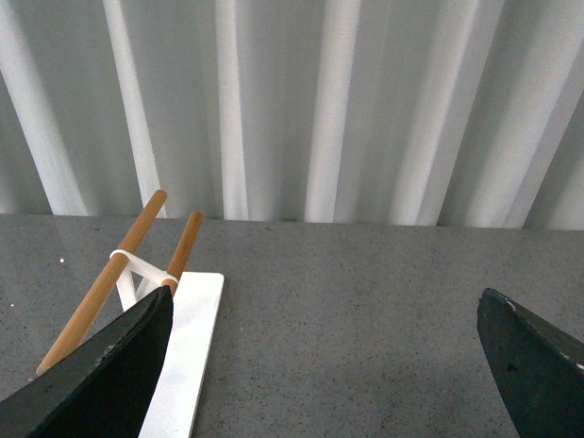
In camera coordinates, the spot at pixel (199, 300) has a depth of 19 inches.
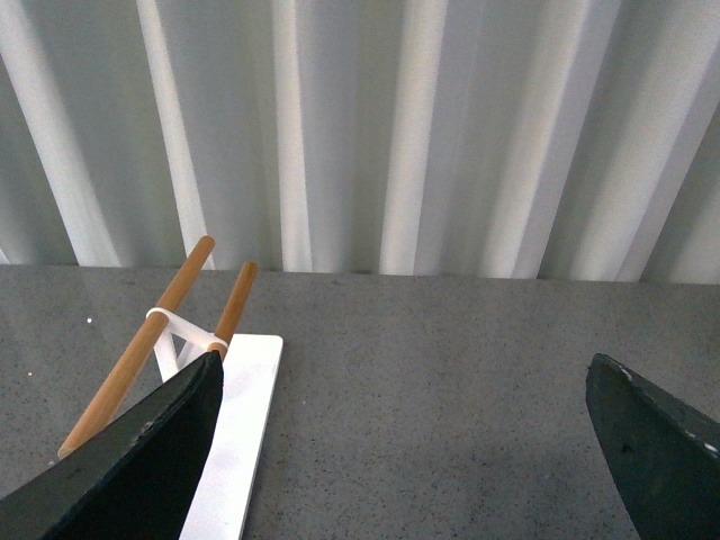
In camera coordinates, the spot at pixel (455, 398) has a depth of 18 inches.
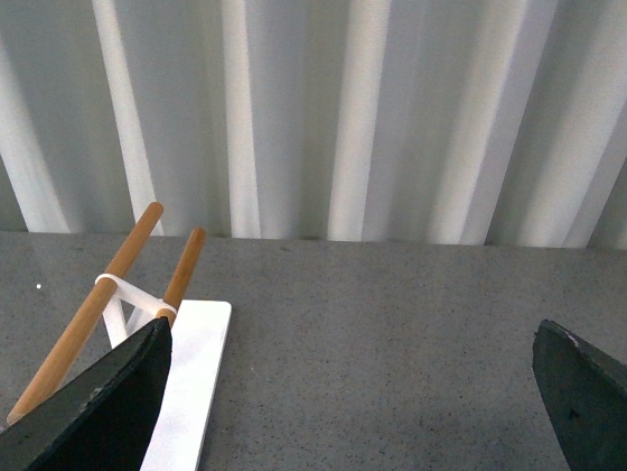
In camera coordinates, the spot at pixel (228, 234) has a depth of 27 inches.
